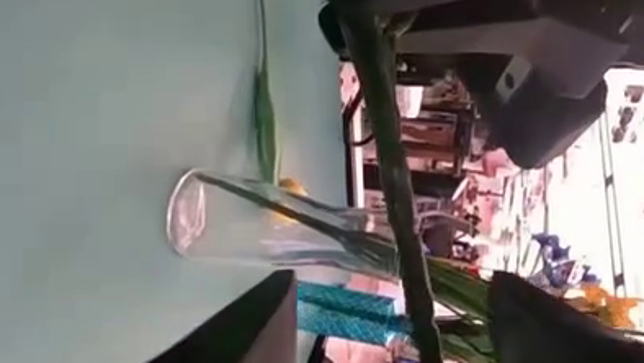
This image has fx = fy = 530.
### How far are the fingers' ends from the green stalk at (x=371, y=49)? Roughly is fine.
5 cm

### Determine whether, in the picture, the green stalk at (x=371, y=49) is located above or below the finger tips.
above

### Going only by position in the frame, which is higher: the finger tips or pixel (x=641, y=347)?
the finger tips

